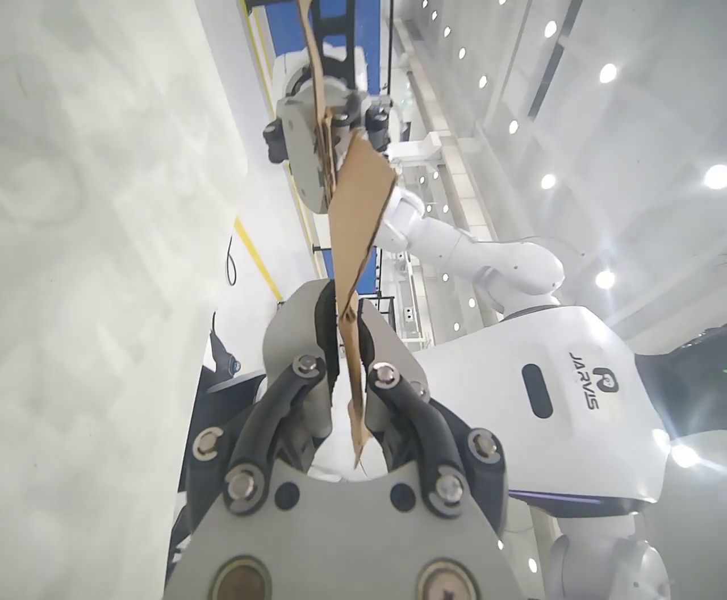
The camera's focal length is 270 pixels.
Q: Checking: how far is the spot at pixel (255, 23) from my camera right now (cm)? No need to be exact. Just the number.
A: 214
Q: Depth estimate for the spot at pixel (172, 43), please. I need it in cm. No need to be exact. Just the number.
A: 30
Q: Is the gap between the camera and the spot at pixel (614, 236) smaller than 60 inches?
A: no
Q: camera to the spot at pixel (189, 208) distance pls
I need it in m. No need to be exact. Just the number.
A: 0.35
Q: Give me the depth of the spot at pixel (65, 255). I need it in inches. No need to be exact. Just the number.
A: 7
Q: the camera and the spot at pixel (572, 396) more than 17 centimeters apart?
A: yes
